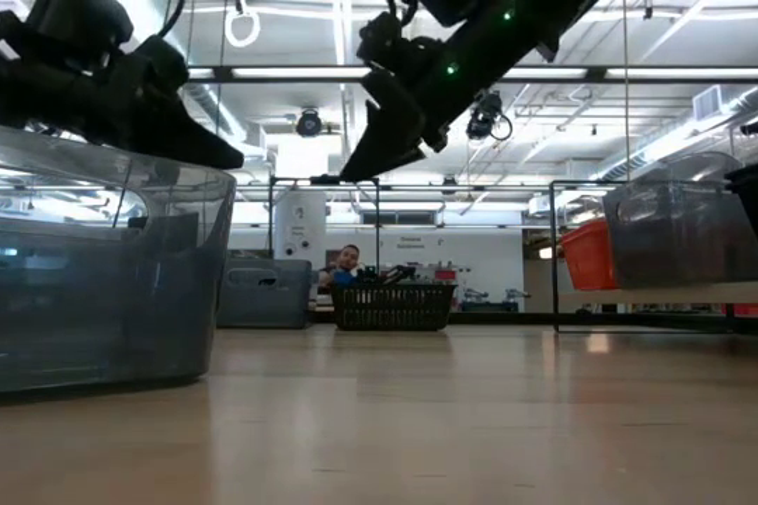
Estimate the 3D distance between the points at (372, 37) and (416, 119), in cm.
10.3
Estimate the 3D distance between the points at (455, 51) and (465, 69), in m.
0.017
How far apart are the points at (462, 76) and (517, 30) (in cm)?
5.3
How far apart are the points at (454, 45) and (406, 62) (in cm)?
4.1
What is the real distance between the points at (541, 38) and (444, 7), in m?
0.086
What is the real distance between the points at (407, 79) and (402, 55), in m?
0.021
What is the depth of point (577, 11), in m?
0.395
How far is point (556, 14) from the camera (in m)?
0.394
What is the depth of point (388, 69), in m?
0.338
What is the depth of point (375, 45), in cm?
38.6
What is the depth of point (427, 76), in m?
0.391
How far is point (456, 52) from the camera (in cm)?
38.0
